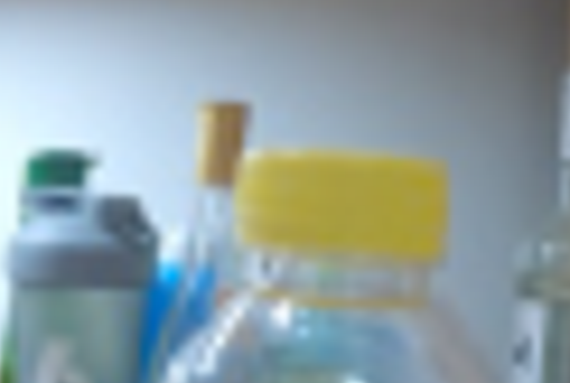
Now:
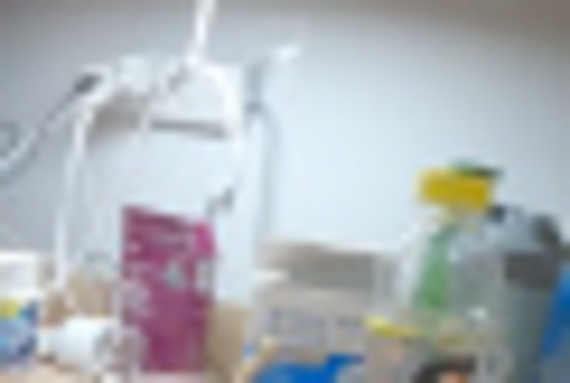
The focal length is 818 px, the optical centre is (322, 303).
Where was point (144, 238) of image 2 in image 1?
out of view
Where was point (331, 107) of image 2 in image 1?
out of view
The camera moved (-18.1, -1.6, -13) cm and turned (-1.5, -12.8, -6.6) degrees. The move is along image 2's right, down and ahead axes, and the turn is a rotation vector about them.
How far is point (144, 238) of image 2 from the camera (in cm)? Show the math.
In image 1: out of view, so can't triangulate
Estimated depth ≈ 79.5 cm
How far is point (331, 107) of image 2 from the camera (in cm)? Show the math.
In image 1: out of view, so can't triangulate
Estimated depth ≈ 91.9 cm
